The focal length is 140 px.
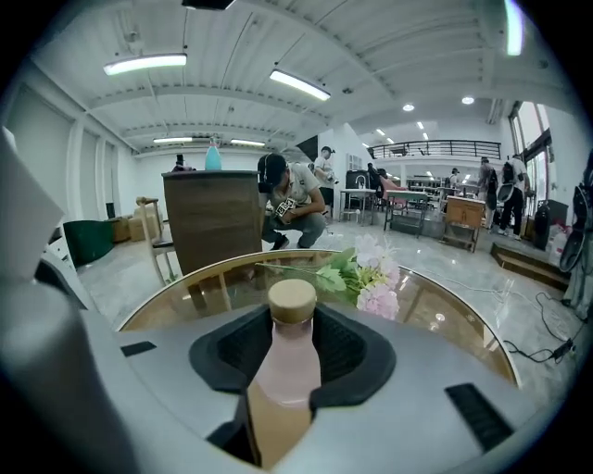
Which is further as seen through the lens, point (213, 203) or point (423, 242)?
point (423, 242)

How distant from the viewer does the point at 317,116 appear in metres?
2.876

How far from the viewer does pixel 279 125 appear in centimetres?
345.4

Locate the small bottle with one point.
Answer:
(287, 370)

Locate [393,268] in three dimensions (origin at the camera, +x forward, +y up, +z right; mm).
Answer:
(179, -49, 145)

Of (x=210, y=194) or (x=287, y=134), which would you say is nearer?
(x=210, y=194)

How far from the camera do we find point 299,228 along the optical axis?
110.9 centimetres

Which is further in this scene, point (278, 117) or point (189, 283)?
point (278, 117)

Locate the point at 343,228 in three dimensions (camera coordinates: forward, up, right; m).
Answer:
(2.491, 0.134, 0.894)

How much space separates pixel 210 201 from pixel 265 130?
444.5 centimetres

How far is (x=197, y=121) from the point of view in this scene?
262.5 cm

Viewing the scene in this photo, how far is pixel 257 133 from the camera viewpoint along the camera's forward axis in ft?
12.036

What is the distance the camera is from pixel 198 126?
2.785 meters

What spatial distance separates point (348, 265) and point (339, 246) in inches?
58.37

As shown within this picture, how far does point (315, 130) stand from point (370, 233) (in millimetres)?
3360

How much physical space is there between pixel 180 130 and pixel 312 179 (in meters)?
4.275

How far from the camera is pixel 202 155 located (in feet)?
12.423

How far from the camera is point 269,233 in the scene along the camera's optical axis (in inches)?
49.61
